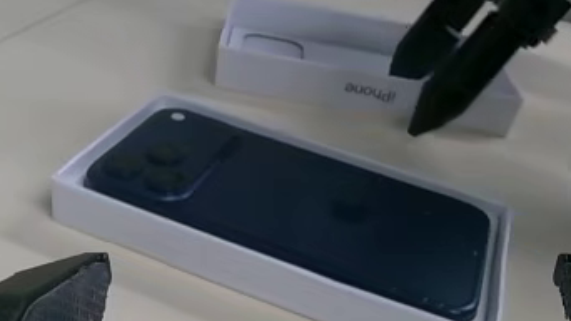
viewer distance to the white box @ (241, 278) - 23.5 centimeters
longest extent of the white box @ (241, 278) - 16.7 centimeters
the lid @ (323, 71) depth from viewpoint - 37.0 centimeters
